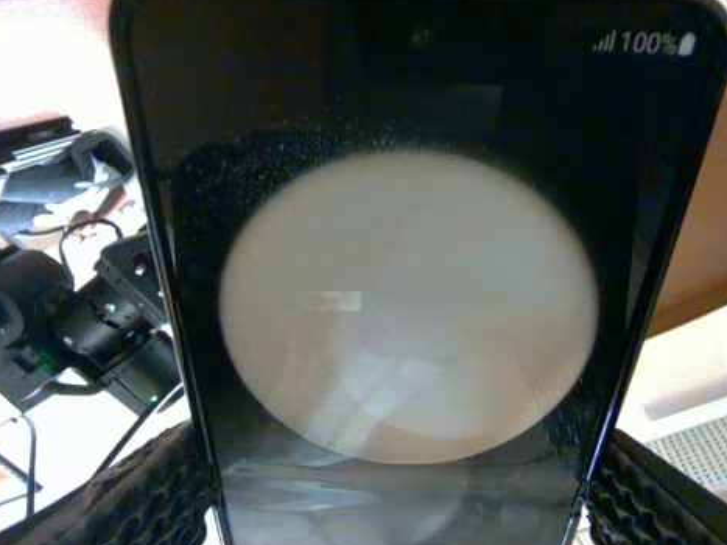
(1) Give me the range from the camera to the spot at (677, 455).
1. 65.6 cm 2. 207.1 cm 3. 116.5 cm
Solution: 2.
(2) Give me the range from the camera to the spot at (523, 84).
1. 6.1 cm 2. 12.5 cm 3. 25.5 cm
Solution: 1.
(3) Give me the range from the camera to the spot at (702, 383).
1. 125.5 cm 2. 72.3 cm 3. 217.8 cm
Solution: 3.
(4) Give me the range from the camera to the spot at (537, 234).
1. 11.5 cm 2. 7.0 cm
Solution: 2.
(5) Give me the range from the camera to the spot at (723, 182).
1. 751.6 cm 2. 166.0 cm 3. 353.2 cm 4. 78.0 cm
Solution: 4.
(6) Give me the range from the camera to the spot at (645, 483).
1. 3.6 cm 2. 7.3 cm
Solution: 2.
